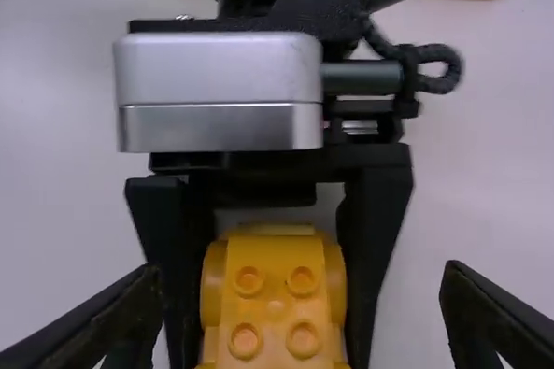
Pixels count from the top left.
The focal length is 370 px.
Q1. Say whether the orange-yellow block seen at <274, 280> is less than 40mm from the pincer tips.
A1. yes

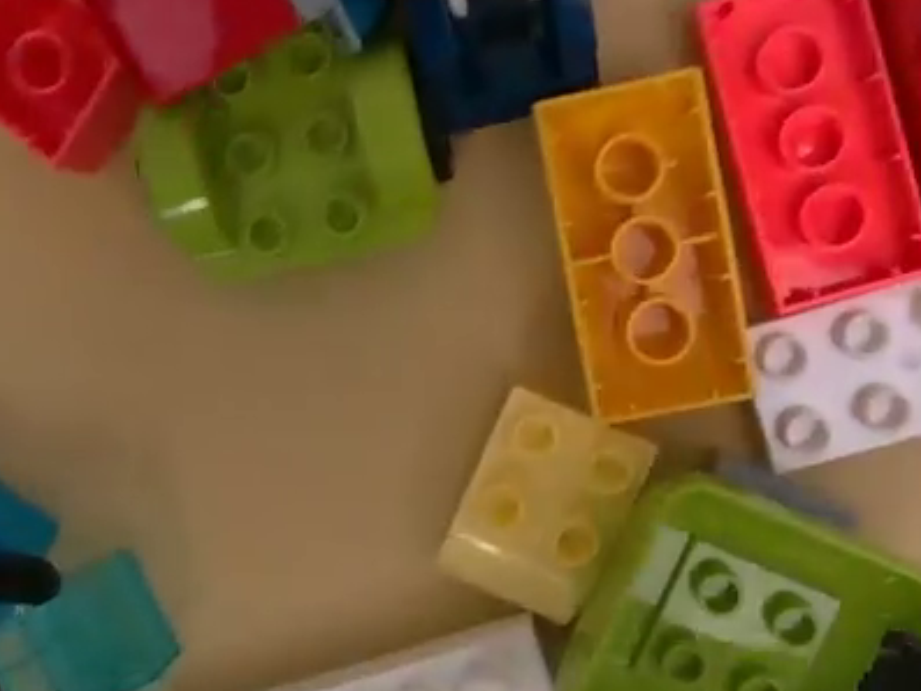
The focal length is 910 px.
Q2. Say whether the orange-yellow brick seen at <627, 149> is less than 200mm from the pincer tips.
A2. yes

